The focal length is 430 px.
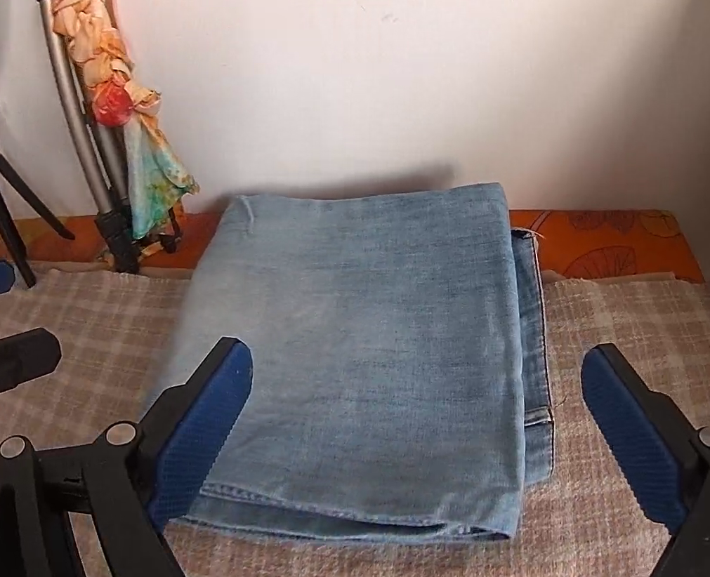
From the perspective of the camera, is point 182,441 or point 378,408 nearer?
point 182,441

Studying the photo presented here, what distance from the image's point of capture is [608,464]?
0.22 metres

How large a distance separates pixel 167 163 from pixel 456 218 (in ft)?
0.81

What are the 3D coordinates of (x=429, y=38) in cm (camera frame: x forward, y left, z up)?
(26.7, -5.0, 17.6)

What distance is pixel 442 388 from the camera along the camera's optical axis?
0.23 m

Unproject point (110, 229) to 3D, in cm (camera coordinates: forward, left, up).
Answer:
(34.3, 22.2, 4.5)

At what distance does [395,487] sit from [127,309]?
28.5 centimetres

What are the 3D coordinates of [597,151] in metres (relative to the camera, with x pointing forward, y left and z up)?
(0.312, -0.205, 0.113)

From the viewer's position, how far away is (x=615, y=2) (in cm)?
21.4

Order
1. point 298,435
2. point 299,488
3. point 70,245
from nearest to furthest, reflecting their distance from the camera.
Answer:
1. point 299,488
2. point 298,435
3. point 70,245

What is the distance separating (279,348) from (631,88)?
0.33m

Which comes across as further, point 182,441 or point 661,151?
point 661,151

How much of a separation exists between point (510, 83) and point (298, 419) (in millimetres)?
276

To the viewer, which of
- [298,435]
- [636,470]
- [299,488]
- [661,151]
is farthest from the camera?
[661,151]

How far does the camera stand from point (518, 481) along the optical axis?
0.621 ft

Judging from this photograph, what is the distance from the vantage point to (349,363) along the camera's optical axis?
262 millimetres

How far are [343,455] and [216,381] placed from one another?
0.15m

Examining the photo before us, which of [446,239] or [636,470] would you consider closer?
[636,470]

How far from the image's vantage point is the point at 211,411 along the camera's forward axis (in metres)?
0.09

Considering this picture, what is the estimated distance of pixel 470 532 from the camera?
0.620ft

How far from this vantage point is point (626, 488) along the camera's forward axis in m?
0.20

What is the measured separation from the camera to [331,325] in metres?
0.28

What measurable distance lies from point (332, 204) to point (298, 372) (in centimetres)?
15.4
